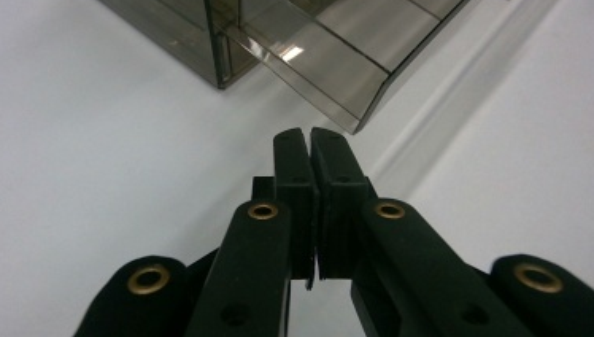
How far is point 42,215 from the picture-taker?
0.137m

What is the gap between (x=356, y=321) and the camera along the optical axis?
0.424ft

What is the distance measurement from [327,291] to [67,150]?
13.1 centimetres

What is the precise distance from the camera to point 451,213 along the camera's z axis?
15.3 centimetres

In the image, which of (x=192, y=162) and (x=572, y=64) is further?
(x=572, y=64)

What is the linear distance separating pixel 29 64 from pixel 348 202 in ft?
0.615

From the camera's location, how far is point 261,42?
132 millimetres

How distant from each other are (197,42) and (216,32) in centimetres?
1.5

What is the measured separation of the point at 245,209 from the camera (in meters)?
0.077

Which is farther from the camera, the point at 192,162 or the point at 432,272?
the point at 192,162

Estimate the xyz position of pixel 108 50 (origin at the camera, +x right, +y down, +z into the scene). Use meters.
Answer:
(-0.102, -0.064, 0.182)

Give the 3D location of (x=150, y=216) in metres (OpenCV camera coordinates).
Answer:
(-0.061, 0.020, 0.141)

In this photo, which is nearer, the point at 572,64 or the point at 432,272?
the point at 432,272

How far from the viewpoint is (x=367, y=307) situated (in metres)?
0.076

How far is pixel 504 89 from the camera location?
190mm

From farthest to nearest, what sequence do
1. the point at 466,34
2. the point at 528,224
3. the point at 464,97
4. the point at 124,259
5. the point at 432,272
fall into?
the point at 466,34 → the point at 464,97 → the point at 528,224 → the point at 124,259 → the point at 432,272

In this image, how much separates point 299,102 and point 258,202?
10.5cm

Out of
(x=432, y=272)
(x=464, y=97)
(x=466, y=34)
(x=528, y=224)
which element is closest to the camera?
(x=432, y=272)

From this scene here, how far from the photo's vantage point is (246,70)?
18.1cm

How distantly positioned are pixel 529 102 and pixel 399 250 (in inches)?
6.63

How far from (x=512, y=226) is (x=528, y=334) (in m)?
0.121

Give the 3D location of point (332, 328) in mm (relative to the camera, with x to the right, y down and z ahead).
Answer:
(13, 59, 127)

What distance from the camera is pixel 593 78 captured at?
0.200 meters
